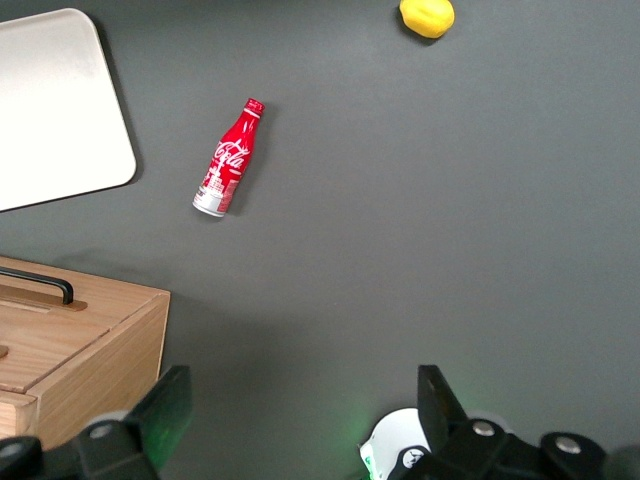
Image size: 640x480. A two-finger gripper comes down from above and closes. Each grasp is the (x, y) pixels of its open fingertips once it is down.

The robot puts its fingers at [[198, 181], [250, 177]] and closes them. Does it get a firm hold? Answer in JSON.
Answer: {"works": true}

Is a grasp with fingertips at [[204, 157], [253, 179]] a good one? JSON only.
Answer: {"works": true}

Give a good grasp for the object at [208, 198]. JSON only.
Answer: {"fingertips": [[213, 147], [254, 167]]}

